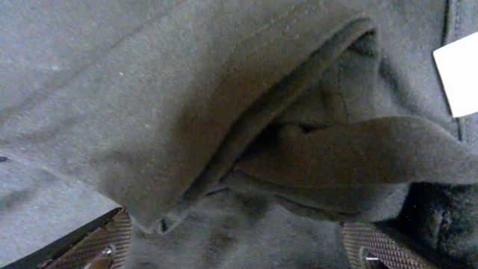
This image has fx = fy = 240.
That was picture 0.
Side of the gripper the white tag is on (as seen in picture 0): right
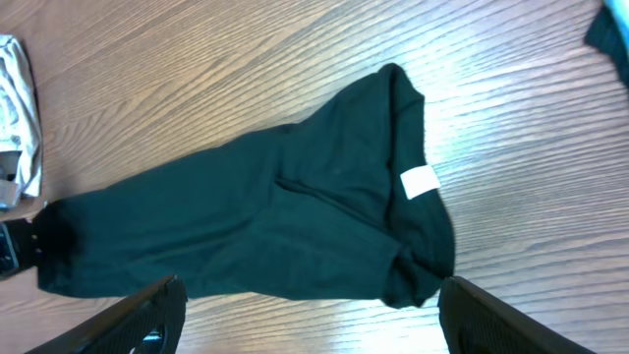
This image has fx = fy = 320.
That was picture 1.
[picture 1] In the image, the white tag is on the right.
